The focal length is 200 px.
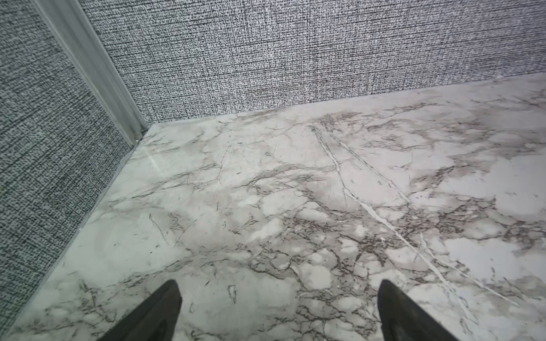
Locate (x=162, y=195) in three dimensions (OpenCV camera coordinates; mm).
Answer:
(-158, 34, 292)

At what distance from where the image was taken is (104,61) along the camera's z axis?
1.301ft

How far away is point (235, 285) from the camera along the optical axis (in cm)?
19.5

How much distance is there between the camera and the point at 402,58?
0.44 m

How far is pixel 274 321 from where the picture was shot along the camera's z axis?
0.17 meters

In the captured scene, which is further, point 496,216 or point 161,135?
point 161,135

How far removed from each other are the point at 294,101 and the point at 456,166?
0.32m

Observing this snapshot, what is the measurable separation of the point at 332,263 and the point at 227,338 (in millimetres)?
112

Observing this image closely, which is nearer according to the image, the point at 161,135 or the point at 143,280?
the point at 143,280

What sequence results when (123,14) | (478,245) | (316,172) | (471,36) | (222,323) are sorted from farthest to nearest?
(471,36) → (123,14) → (316,172) → (478,245) → (222,323)

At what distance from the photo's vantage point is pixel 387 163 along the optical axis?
0.29 metres

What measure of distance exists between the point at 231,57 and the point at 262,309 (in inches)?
16.42

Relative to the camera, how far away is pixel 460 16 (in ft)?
1.31

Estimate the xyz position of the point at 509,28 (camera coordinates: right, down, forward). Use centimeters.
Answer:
(48.3, -27.2, 41.3)

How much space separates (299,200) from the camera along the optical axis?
0.851 ft

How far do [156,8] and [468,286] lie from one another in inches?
21.87

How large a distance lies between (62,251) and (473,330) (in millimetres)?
494

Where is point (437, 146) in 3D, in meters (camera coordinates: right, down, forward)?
(0.247, -0.034, 0.301)

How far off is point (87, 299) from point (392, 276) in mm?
298

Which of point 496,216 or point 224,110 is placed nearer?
point 496,216

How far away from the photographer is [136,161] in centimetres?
35.5

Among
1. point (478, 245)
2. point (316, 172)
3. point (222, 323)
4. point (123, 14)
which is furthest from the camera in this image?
point (123, 14)

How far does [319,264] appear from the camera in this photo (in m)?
0.20
